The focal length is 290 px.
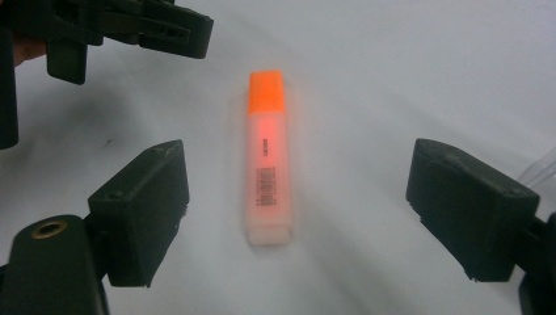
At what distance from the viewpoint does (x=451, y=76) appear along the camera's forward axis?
0.21 meters

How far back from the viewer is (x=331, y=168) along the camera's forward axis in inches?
6.84

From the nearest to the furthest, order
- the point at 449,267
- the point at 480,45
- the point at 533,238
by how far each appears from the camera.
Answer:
the point at 533,238 < the point at 449,267 < the point at 480,45

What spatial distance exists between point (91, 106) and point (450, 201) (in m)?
0.25

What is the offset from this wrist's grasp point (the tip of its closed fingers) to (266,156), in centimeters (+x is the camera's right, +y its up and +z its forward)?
(-1.5, 0.7, 5.2)

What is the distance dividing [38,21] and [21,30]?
0.54 inches

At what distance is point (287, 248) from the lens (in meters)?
0.15

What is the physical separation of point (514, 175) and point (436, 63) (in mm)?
99

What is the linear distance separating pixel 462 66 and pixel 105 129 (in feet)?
0.88

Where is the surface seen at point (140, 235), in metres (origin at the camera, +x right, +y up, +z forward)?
(-0.033, -0.019, 0.069)

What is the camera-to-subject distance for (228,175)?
17.8 centimetres

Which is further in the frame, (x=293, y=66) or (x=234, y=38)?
(x=234, y=38)

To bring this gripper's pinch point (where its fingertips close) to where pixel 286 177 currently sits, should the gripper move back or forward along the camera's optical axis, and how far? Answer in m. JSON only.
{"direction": "forward", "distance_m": 0.048}

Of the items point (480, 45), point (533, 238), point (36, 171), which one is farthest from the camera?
point (480, 45)

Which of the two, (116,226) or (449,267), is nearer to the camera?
(116,226)

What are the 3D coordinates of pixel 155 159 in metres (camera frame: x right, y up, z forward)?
(-0.035, -0.001, 0.082)

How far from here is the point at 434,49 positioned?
224mm

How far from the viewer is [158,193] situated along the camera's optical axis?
77 millimetres

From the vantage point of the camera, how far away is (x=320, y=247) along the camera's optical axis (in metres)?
0.15

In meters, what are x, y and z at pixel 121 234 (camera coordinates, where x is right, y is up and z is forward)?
(-0.036, -0.018, 0.066)

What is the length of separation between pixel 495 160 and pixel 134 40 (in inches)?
8.32

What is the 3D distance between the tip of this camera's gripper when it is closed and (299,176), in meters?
0.06

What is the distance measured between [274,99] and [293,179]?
55 millimetres

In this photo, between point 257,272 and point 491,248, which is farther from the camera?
point 257,272

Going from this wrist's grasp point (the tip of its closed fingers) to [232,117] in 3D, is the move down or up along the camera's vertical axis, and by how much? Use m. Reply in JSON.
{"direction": "up", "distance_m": 0.035}

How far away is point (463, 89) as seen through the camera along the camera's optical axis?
0.651 feet

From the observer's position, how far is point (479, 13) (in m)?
0.24
